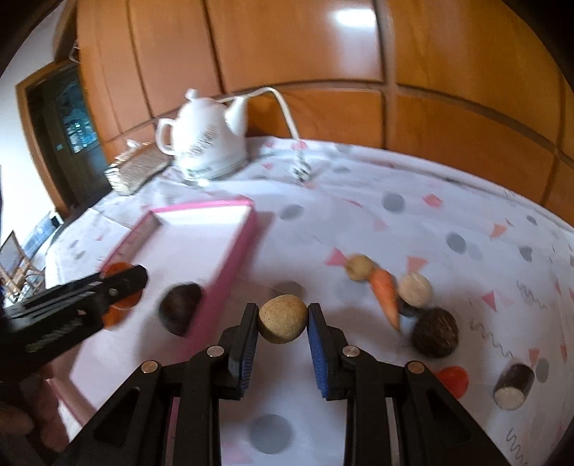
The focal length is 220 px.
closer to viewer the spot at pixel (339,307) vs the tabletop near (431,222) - the spot at pixel (339,307)
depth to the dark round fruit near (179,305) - 6.5 in
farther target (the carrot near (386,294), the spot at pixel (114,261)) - the spot at pixel (114,261)
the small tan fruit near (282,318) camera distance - 4.1 in
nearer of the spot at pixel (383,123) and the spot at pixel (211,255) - the spot at pixel (211,255)
